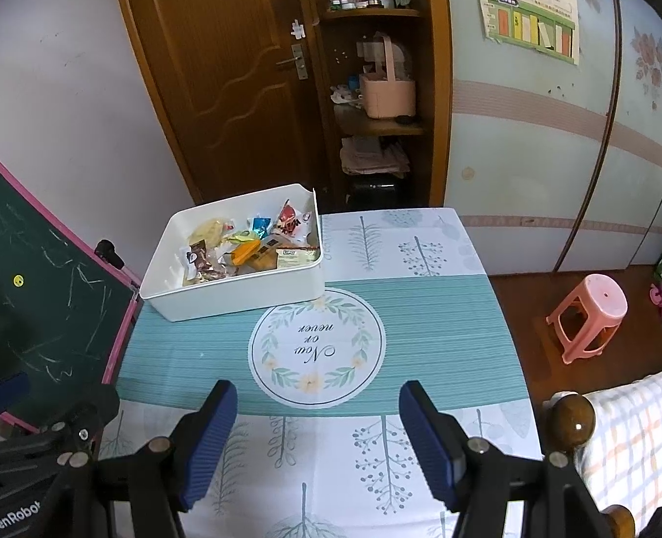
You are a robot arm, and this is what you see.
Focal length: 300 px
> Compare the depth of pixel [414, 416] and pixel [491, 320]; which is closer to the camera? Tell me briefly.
Going with pixel [414, 416].
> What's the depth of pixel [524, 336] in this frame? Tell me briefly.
Roughly 108.2 cm from the viewpoint.
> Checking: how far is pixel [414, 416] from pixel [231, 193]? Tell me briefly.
179.9 cm or so.
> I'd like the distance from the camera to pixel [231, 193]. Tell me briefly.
Maybe 170.0 cm.
